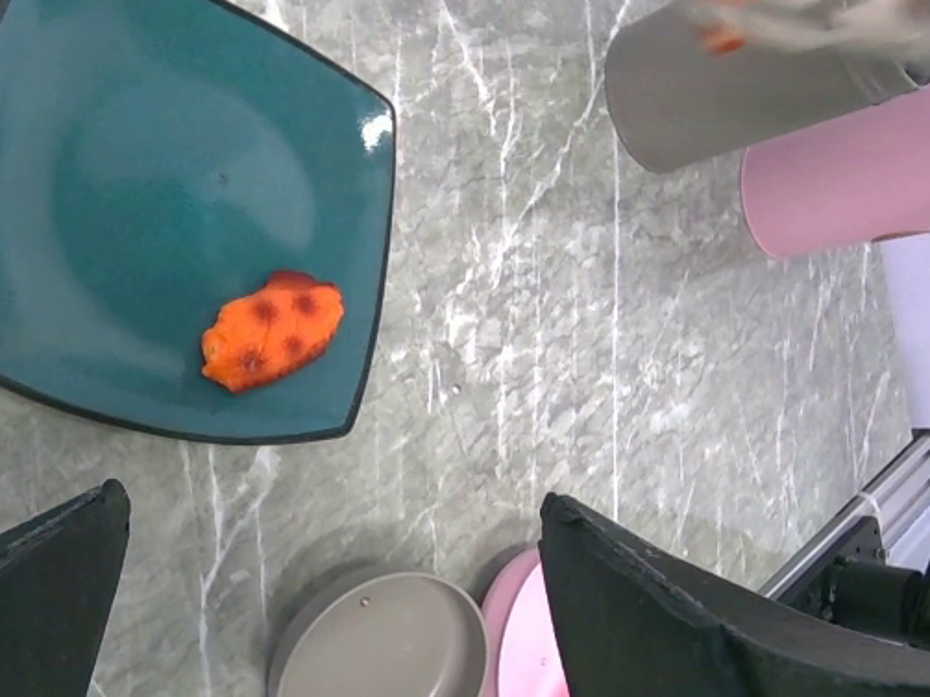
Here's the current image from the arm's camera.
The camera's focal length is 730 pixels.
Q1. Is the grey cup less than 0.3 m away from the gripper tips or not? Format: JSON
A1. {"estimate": false}

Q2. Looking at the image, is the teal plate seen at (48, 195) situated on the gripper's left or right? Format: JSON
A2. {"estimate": "left"}

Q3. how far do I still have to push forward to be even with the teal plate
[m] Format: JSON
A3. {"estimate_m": 0.155}

